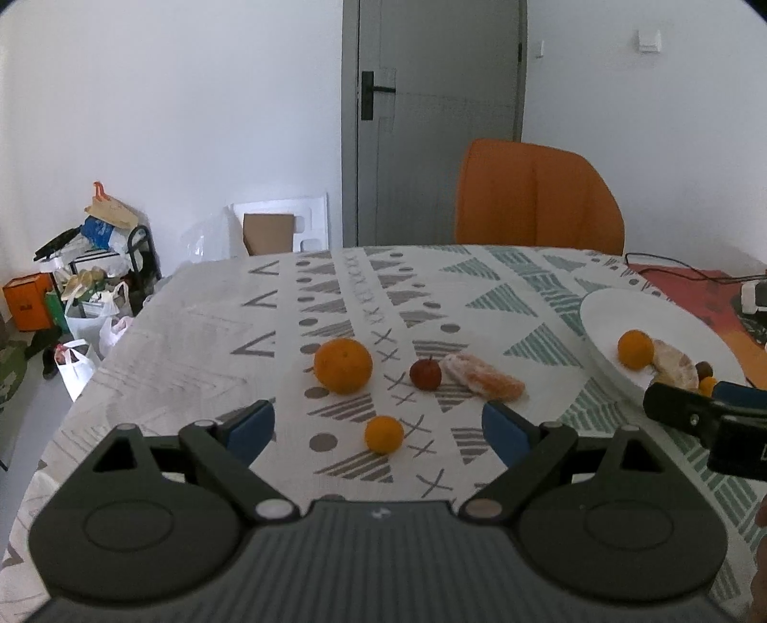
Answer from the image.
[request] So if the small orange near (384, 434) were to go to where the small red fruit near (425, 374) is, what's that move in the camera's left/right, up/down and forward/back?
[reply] Right 1 in; up 1 in; forward 2 in
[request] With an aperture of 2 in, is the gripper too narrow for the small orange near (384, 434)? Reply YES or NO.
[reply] NO
